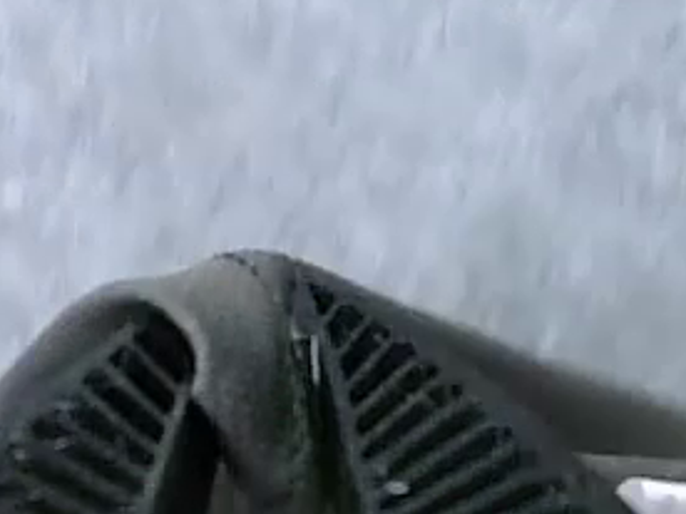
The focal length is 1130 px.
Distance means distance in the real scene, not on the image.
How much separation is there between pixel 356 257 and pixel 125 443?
17.3 cm

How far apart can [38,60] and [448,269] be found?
11.3 centimetres

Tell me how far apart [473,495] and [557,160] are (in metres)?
0.20

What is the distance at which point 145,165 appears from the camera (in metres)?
0.27

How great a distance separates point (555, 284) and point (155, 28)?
11.7 centimetres

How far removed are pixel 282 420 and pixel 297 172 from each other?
15.8cm

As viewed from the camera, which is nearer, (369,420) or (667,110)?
(369,420)

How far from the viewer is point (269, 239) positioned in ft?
0.89

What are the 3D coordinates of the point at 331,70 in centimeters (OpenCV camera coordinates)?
(-0.3, -4.7, 28.1)

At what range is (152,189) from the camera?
272 mm

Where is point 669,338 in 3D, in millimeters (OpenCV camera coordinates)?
(77, 19, 273)

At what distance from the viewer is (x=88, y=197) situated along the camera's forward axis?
0.27m

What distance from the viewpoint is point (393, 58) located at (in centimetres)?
28.3

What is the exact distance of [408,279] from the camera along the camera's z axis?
0.896ft

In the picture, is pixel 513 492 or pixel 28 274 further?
pixel 28 274

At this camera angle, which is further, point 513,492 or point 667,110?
point 667,110

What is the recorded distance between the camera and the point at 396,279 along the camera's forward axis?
0.27 metres

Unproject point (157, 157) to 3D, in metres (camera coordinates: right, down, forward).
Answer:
(-0.045, -0.024, 0.273)

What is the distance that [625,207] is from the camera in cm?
28.0

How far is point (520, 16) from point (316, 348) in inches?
7.49

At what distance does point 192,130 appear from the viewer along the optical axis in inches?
10.83
